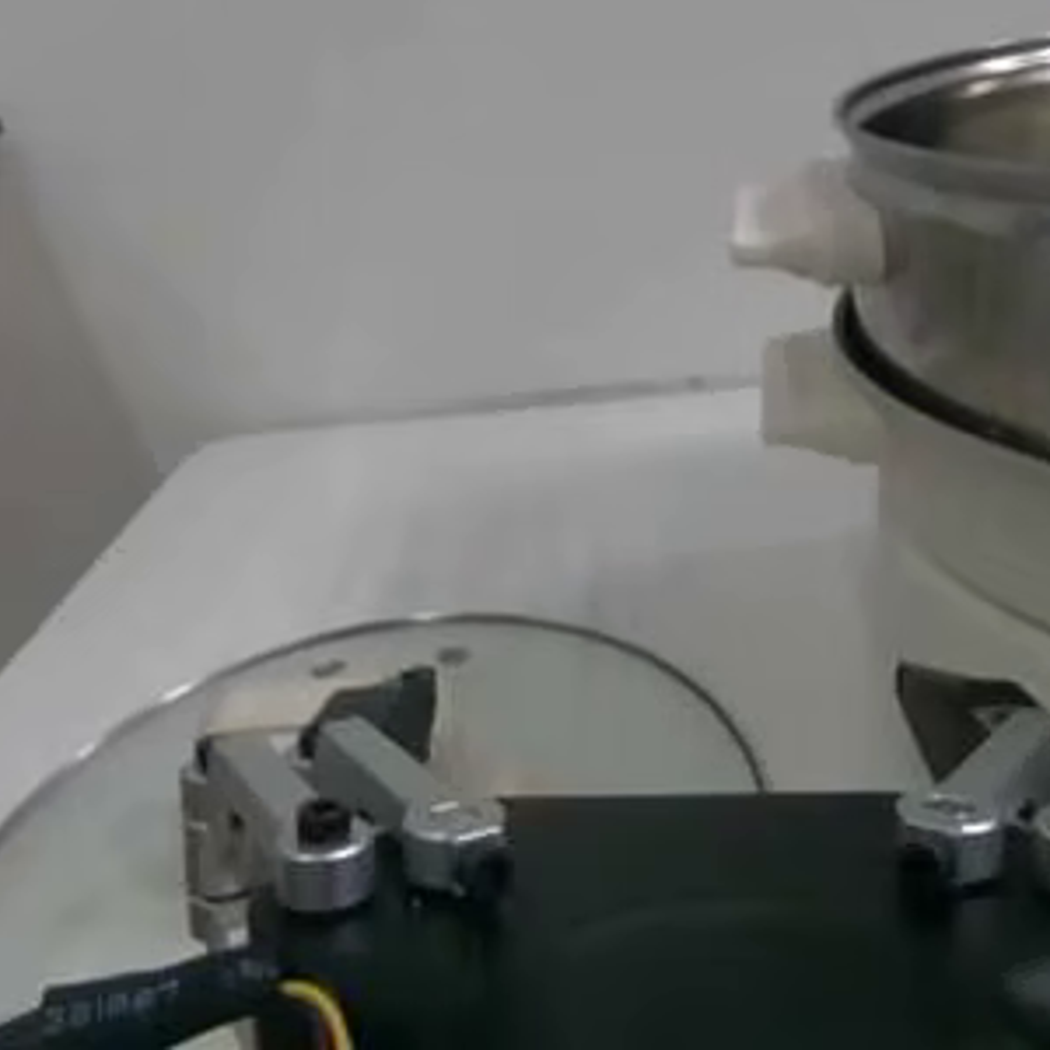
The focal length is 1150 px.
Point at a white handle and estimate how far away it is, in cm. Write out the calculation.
Position in the image: (803, 225)
Edges: (733, 224), (880, 224)
Span in pixels = 880 - 733 = 147 px
Real span ≈ 4.6 cm
Distance = focal length · real span / span in pixels = 1150 · 4.6 / 147 = 36.0 cm
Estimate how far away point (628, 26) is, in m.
0.657
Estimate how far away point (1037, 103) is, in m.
0.449
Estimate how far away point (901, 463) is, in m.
0.352
